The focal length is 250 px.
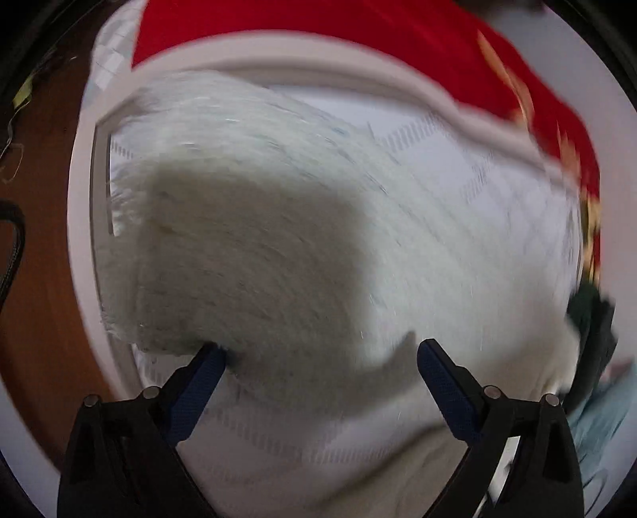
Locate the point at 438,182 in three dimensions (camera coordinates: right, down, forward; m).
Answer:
(0.066, -0.048, 0.118)

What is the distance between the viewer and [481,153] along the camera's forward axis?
0.129 meters

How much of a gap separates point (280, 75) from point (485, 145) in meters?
0.146

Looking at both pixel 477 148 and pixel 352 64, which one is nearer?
pixel 352 64

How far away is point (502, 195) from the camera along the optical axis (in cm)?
14.1

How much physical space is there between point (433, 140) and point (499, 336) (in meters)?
0.158

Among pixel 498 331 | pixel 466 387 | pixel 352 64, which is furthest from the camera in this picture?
pixel 498 331

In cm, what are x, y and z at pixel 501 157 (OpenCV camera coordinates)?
(14.5, -9.0, 13.9)

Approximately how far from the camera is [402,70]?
0.330 ft

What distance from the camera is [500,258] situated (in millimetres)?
146

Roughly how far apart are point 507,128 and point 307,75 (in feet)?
0.564

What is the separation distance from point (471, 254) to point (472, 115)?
0.333 ft

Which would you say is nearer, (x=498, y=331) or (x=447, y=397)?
(x=447, y=397)

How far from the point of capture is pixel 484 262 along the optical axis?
0.138 metres

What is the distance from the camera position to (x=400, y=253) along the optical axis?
113 mm

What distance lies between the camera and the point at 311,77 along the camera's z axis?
0.090 metres

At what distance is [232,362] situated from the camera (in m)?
0.099
